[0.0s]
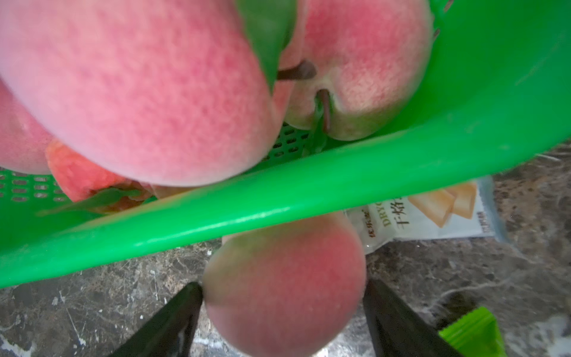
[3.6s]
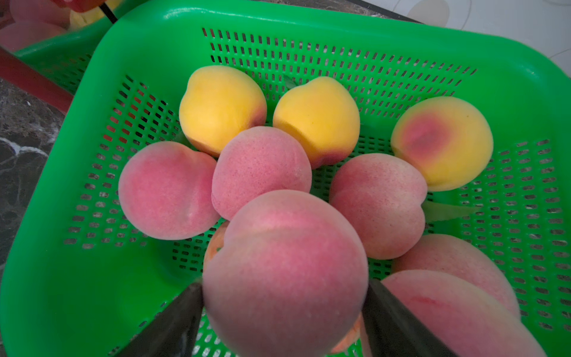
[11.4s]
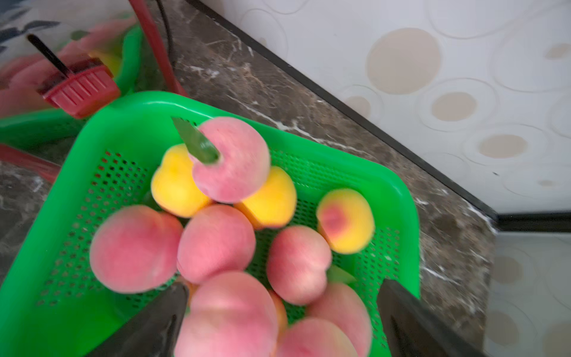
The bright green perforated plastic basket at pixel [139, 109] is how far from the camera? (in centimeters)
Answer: 19.8cm
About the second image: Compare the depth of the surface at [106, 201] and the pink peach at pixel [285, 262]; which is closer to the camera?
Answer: the pink peach at pixel [285, 262]
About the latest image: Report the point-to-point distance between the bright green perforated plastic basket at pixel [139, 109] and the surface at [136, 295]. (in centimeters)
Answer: 20.2cm
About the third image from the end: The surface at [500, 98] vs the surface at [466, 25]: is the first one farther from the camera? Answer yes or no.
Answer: no
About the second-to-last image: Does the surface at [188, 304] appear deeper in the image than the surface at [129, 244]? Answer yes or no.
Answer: no
